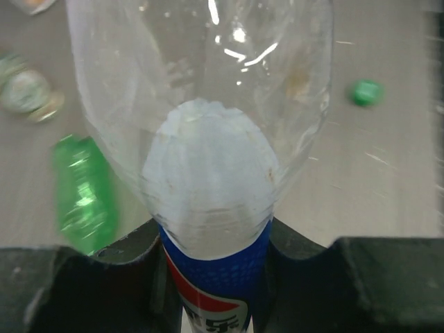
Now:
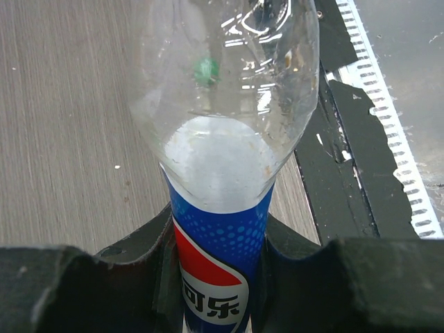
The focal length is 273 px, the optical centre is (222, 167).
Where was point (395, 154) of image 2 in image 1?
out of view
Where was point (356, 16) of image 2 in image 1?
out of view
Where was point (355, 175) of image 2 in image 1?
out of view
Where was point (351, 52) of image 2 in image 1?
out of view
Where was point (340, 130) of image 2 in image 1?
out of view
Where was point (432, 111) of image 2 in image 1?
out of view
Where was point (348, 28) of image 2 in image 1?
out of view
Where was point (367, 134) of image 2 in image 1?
out of view
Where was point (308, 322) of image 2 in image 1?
on the gripper
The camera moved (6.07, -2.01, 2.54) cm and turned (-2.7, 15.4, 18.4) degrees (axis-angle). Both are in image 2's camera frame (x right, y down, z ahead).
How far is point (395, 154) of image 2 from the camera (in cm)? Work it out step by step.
Match in image 1: out of view, so can't triangulate
Estimated depth ~ 29.8 cm
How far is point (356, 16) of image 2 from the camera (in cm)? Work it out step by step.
Match in image 1: out of view, so can't triangulate
Estimated depth ~ 33.5 cm
